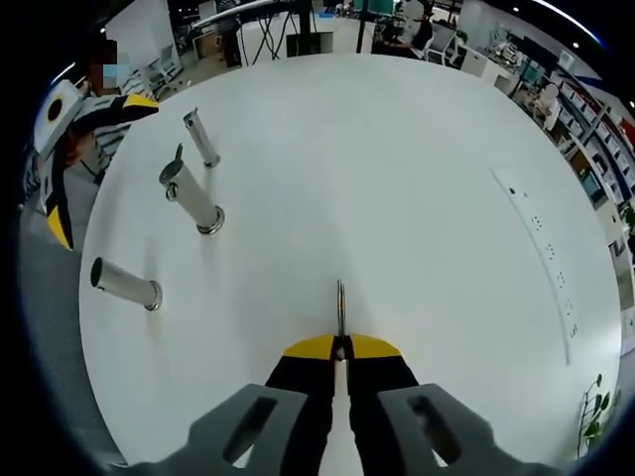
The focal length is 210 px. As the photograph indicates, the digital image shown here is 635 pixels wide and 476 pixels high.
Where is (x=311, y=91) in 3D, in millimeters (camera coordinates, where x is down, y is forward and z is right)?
(-218, 246, -28)

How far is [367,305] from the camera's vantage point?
5.14 inches

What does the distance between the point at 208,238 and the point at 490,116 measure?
520 millimetres

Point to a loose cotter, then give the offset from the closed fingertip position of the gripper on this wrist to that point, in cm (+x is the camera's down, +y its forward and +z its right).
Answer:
(339,302), offset (-2.3, 0.5, 0.2)

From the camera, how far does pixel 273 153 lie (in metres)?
0.18

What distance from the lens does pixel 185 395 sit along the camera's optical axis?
94mm

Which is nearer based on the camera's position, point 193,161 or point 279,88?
point 193,161

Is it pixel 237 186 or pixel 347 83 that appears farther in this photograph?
pixel 347 83

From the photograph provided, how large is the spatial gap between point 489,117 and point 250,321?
50.9 centimetres

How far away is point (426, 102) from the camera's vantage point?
0.841 feet

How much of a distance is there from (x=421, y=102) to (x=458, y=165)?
14.5 centimetres

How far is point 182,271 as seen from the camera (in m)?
0.13

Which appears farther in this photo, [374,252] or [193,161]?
[193,161]

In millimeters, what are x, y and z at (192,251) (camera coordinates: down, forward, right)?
(7, 141, -108)

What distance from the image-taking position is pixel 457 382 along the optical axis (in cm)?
10.6

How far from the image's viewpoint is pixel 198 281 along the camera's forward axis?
132mm

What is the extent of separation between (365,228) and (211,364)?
148mm

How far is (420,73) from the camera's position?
13.07 inches
